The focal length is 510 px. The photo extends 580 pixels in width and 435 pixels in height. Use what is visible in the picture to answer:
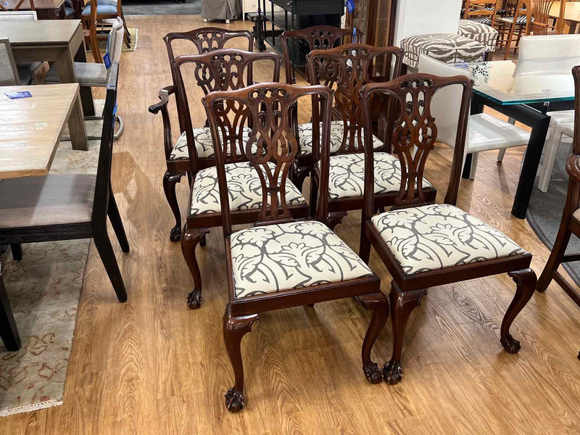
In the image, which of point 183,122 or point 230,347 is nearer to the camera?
point 230,347

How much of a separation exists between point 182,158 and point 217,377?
1062 mm

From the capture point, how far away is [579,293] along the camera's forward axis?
2.15 meters

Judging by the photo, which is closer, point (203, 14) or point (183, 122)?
point (183, 122)

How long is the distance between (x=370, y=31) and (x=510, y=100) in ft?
4.98

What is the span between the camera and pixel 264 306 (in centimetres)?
155

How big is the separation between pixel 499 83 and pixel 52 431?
267cm

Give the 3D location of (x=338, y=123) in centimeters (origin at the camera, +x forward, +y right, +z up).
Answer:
(264, 25, 49)

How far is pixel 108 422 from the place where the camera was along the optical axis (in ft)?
5.39

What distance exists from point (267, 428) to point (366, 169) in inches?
37.0

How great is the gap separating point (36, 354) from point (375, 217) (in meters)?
1.36

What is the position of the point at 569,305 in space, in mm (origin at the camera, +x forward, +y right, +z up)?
(2131, 1170, -369)

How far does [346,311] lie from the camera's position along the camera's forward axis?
83.3 inches

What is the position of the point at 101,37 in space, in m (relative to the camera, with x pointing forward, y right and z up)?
(7.03, -2.60, 2.49)

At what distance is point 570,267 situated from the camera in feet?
7.74

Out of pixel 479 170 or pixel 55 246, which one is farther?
pixel 479 170

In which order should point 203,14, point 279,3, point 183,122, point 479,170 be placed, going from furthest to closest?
point 203,14 → point 279,3 → point 479,170 → point 183,122

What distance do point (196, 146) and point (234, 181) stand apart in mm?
455

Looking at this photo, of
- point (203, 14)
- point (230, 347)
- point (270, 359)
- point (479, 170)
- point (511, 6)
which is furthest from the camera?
point (203, 14)

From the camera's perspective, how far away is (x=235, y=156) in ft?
7.61

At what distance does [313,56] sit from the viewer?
2.29 meters

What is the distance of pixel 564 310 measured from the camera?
2105mm

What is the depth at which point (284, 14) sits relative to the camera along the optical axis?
231 inches
